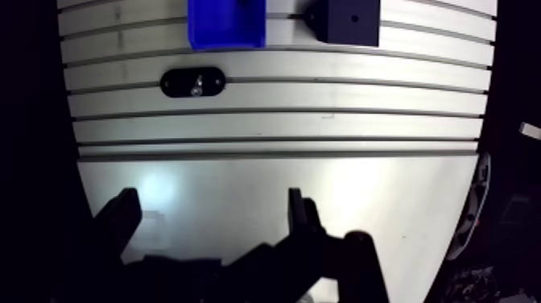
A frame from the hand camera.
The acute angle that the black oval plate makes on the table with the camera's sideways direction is 1 deg.
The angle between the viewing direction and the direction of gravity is 22 deg.
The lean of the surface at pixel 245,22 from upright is 85 deg.
